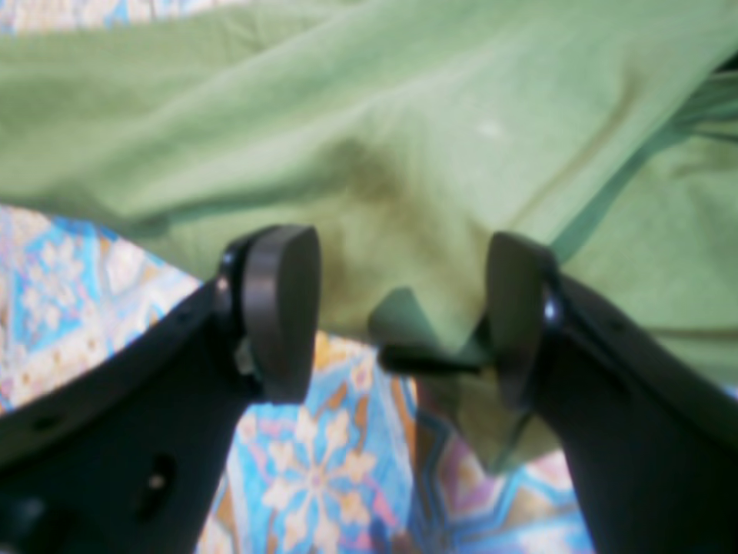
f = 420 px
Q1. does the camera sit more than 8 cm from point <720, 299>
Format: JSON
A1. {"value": true}

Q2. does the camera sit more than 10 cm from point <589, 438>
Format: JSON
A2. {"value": false}

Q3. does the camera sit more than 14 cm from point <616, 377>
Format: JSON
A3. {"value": false}

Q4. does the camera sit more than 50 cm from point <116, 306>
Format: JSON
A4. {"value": false}

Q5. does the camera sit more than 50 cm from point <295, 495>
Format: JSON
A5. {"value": false}

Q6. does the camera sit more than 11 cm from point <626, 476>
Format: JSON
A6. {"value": false}

